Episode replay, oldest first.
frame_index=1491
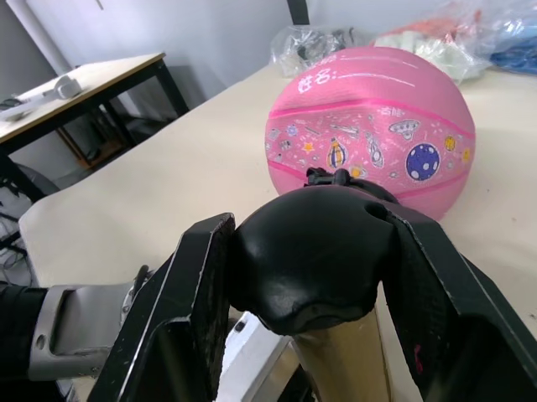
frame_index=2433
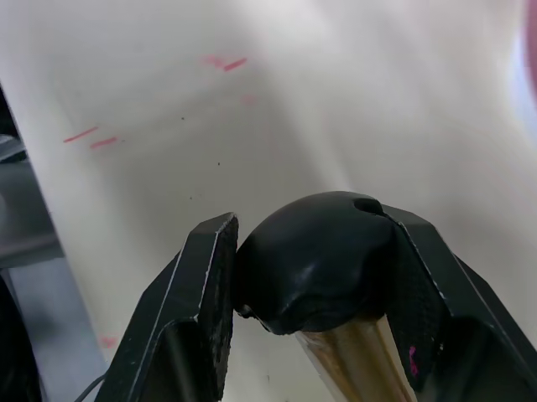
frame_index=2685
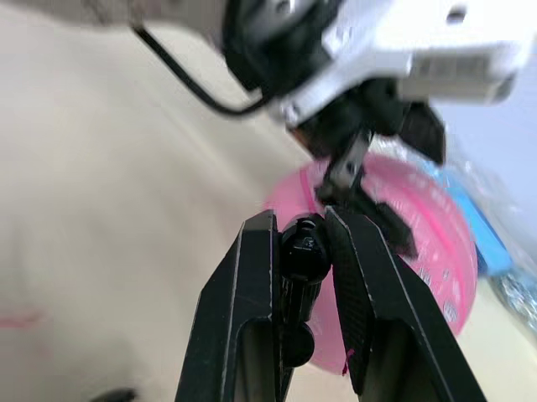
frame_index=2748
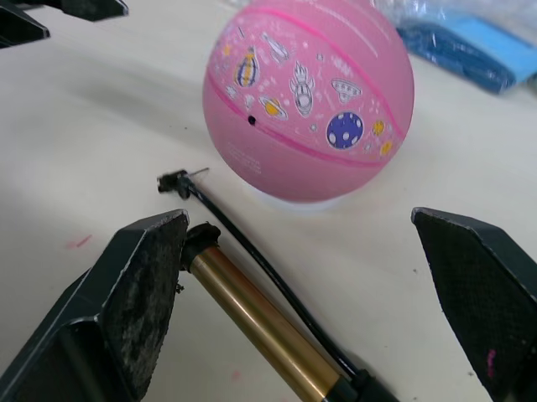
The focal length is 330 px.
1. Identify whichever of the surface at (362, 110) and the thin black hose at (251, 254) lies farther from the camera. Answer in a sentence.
It would be the thin black hose at (251, 254).
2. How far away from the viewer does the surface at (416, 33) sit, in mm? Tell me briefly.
500 millimeters, roughly.
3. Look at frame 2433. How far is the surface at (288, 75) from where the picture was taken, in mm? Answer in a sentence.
The camera is 182 millimeters from the surface at (288, 75).
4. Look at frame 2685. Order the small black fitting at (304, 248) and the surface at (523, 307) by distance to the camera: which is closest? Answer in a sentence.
The small black fitting at (304, 248) is nearer.
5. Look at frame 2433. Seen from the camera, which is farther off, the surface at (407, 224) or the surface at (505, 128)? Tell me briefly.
The surface at (505, 128).
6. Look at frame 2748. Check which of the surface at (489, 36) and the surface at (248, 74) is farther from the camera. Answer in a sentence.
The surface at (489, 36) is the farther one.
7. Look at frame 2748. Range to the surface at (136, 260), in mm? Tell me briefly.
67 millimeters from the camera.
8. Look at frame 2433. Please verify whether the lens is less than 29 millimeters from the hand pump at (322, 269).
no
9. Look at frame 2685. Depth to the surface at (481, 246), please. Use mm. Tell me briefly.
About 478 millimeters from the camera.
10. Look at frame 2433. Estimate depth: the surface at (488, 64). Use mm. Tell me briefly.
Roughly 172 millimeters from the viewpoint.
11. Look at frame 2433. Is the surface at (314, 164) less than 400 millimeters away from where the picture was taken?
yes
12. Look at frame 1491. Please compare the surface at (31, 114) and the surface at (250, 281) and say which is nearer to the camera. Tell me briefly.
The surface at (250, 281), by the look of it.
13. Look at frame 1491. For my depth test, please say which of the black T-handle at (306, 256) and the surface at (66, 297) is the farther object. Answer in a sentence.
That would be the surface at (66, 297).
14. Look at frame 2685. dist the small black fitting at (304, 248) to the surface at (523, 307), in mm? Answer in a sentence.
I get 541 millimeters.
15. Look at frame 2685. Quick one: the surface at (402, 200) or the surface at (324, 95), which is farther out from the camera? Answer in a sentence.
I think the surface at (402, 200).
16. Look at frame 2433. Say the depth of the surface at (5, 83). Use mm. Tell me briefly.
Looks like 199 millimeters.
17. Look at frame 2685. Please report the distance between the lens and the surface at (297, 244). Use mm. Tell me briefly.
Estimated at 86 millimeters.
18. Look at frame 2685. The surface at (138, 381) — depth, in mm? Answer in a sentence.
The depth is 215 millimeters.
